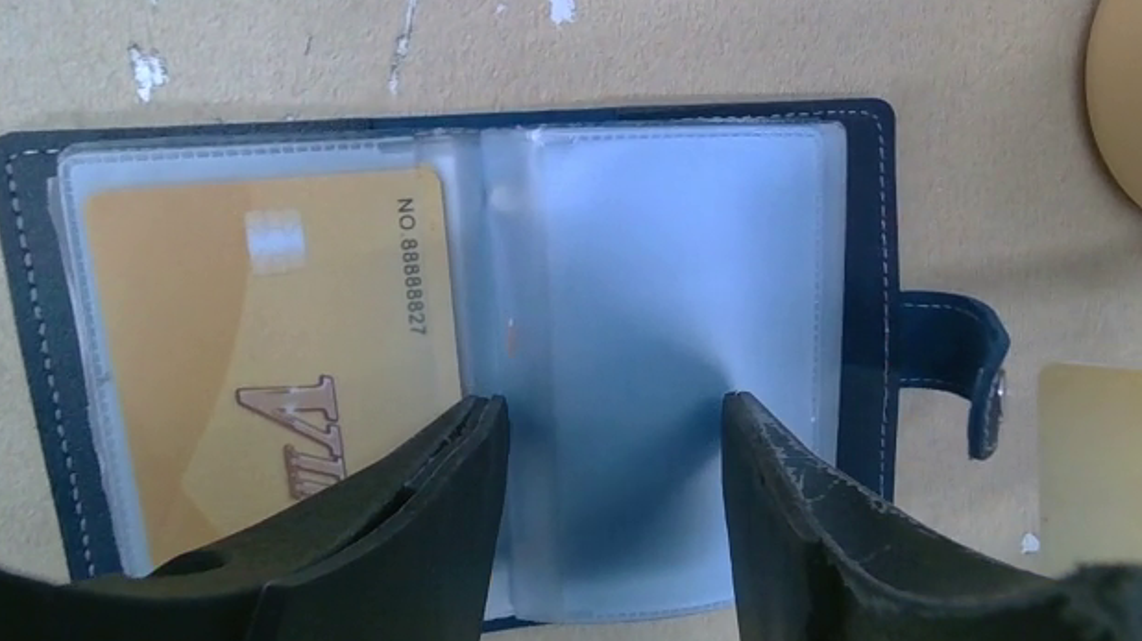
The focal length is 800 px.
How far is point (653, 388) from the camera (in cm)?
15.1
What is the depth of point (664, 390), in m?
0.151
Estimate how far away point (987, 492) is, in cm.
18.5
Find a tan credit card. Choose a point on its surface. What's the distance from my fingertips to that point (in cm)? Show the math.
Where the fingertips would meet: pixel (611, 411), depth ≈ 14.8 cm
Tan credit card: pixel (274, 279), depth ≈ 13.2 cm
Ahead = object depth - fingertip depth = 13.2 - 14.8 = -1.6 cm
Right of the fingertips ≈ -5.5 cm
Down from the fingertips ≈ -2.5 cm
Distance = sqrt(ahead^2 + right^2 + down^2) = sqrt((-1.6)^2 + (-5.5)^2 + (-2.5)^2) = 6.2 cm
